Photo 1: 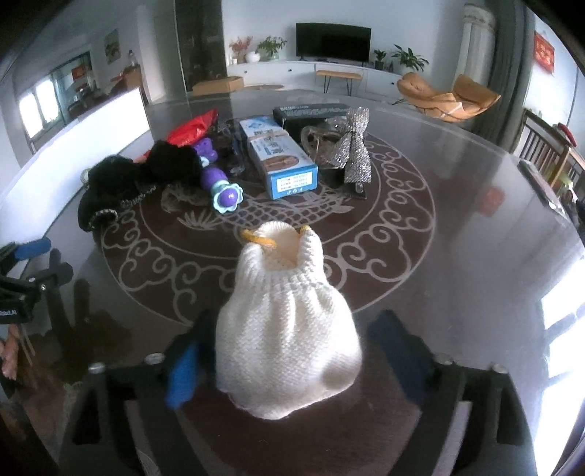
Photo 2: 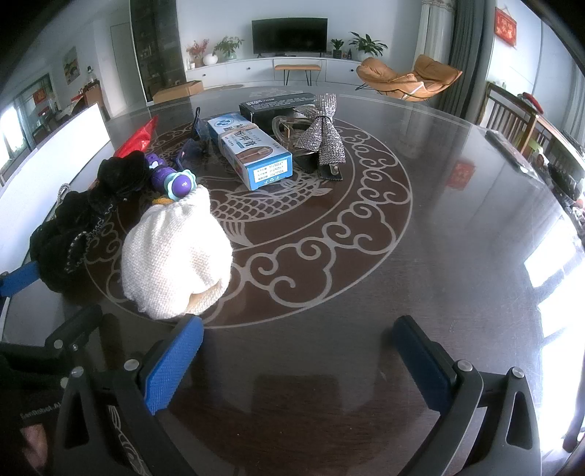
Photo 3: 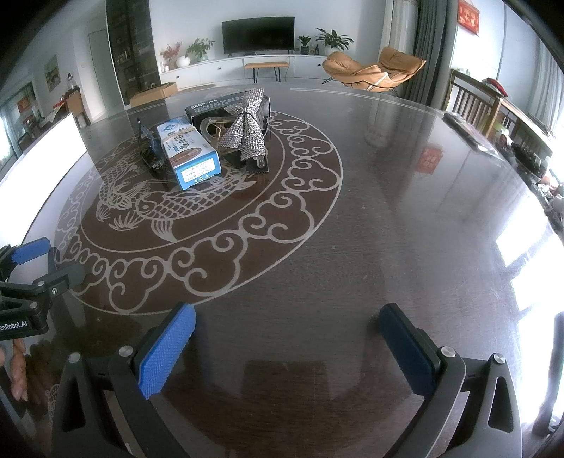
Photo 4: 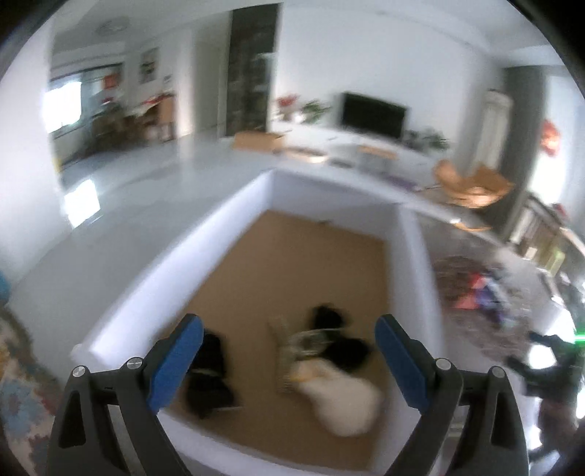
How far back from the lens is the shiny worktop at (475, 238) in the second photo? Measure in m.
Approximately 0.167 m.
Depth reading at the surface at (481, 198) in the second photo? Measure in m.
Looks like 0.205 m.
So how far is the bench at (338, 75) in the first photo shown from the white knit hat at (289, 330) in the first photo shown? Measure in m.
Roughly 2.743 m in a straight line.
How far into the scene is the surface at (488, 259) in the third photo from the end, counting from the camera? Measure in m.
0.153 m, roughly.
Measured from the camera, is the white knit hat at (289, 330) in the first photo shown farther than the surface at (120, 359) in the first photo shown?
Nope.
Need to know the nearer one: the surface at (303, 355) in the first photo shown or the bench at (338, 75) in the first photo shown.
Going with the surface at (303, 355) in the first photo shown.
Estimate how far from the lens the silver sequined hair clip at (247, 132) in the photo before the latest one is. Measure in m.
I'd estimate 0.159 m.
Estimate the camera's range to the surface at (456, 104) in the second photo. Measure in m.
It's roughly 1.594 m from the lens.
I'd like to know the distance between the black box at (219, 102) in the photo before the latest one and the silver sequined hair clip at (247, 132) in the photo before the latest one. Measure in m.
They're about 0.113 m apart.
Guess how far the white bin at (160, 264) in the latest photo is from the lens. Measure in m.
Somewhere near 0.244 m.
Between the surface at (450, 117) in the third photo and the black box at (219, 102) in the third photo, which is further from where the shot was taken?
I'd go with the surface at (450, 117) in the third photo.
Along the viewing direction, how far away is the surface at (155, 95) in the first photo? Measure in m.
Around 2.729 m.
